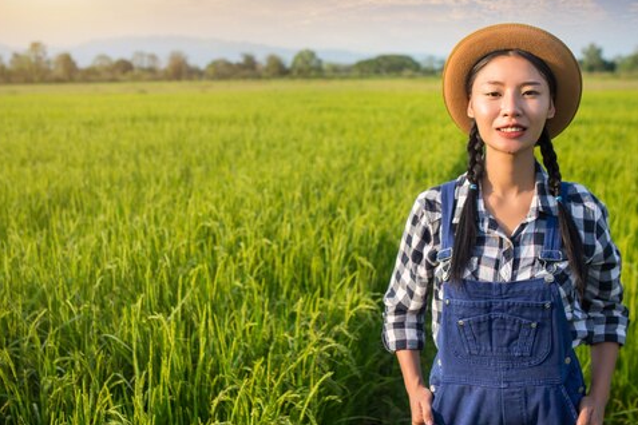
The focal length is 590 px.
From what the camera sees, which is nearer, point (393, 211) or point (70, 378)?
point (70, 378)

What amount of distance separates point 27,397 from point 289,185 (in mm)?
2925

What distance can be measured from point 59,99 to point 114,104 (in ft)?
15.3

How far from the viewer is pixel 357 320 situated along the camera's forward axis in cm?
242

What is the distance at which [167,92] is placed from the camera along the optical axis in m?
31.1

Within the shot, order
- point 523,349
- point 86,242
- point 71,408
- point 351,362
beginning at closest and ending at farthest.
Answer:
point 523,349 → point 71,408 → point 351,362 → point 86,242

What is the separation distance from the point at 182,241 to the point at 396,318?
1688 mm

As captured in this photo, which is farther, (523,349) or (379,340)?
(379,340)

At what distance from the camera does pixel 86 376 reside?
1.86 m

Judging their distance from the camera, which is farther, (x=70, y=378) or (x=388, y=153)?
(x=388, y=153)

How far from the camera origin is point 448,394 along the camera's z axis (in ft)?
4.03

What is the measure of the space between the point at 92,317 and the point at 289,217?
5.05ft

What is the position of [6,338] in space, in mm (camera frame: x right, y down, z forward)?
(-1090, 439, 2119)

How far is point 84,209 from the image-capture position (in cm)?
412

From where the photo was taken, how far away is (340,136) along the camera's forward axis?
9.07m

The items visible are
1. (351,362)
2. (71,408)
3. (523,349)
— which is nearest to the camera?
(523,349)

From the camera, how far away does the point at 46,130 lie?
33.9 feet

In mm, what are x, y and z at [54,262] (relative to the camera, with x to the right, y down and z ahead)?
(-1199, 226, 2736)

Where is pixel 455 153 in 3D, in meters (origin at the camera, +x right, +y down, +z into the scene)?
(1.67, -0.73, 7.17)

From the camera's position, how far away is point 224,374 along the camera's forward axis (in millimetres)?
1678

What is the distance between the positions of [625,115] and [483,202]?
576 inches

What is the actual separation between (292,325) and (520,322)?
3.78 ft

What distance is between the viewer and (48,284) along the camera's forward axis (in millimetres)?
2445
